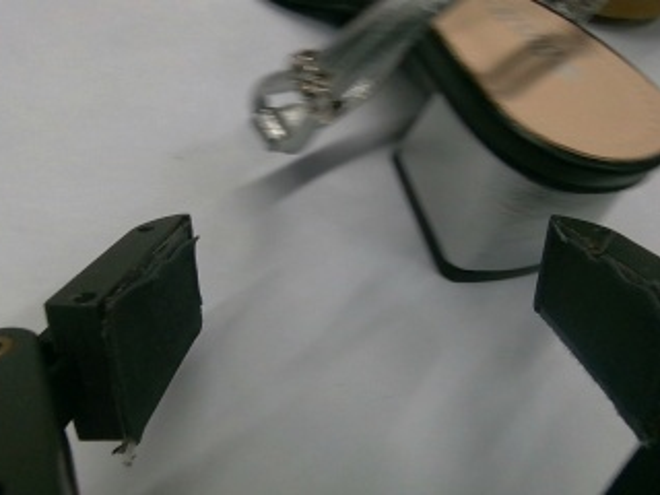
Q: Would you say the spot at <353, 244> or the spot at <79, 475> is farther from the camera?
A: spot at <353, 244>
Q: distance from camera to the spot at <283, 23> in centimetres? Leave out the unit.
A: 18.4
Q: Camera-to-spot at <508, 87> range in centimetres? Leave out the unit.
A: 9.8
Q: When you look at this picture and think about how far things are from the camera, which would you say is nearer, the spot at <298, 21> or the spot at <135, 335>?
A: spot at <135, 335>
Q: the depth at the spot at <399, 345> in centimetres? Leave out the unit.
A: 11.9
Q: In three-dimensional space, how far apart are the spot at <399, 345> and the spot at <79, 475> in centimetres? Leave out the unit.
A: 7.8
